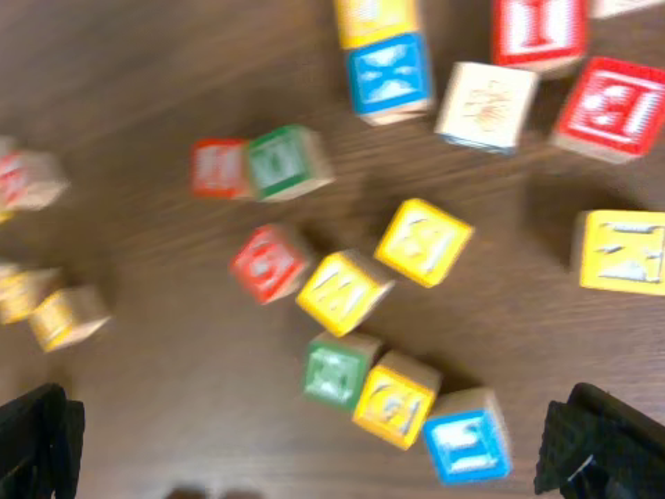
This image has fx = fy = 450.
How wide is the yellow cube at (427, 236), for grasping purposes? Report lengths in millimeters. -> Probably around 33 millimeters.
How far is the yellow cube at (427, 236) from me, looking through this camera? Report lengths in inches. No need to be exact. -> It's roughly 8 inches from the lens.
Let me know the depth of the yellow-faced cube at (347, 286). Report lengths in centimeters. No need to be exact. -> The depth is 22 centimeters.
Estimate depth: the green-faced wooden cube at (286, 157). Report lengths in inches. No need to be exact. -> The green-faced wooden cube at (286, 157) sits about 9 inches away.
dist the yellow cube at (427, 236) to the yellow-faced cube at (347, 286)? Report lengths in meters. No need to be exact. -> It's about 0.04 meters.
